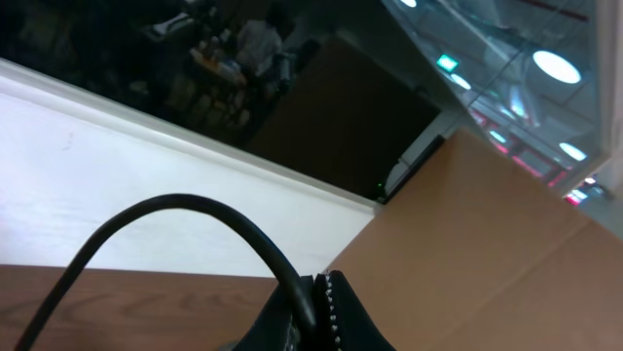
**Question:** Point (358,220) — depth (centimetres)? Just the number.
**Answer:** 110.0

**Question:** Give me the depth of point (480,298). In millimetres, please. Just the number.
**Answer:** 839

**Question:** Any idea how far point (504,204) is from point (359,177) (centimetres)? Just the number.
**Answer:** 43.1

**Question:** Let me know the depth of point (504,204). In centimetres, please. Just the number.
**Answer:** 84.9

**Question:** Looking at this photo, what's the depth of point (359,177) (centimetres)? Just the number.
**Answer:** 107.4

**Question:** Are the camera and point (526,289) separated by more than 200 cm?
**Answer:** nope

